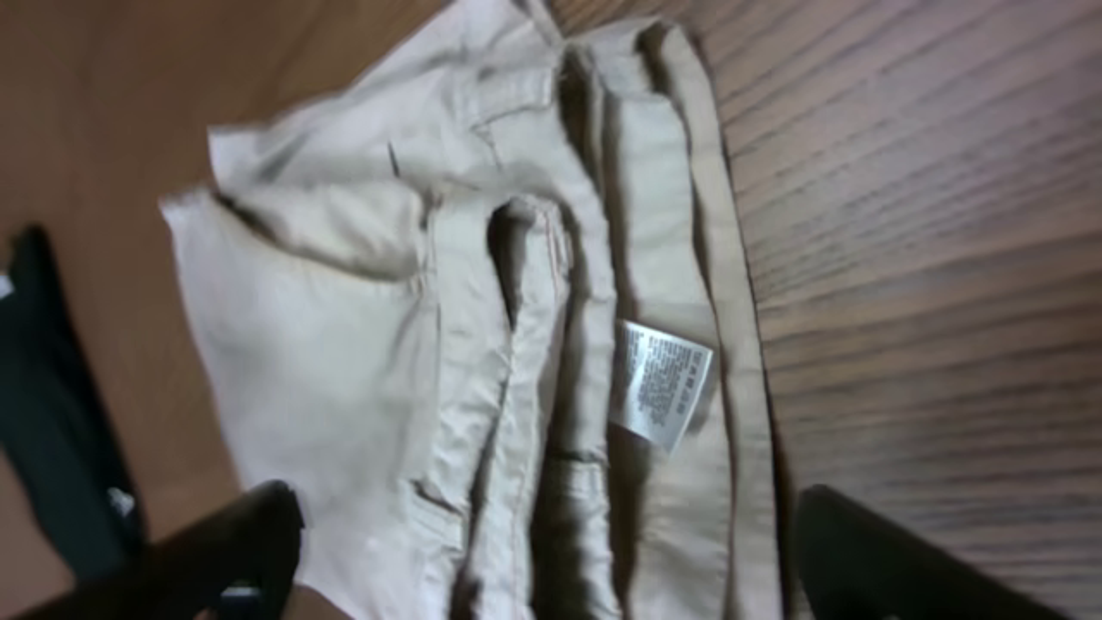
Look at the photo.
- the white label at column 663, row 360 width: 2.9 cm
- deeper object, the white label at column 663, row 360 vs the black garment at column 55, row 433: the black garment
- spatial distance the black garment at column 55, row 433 to the white label at column 663, row 360: 73.8 cm
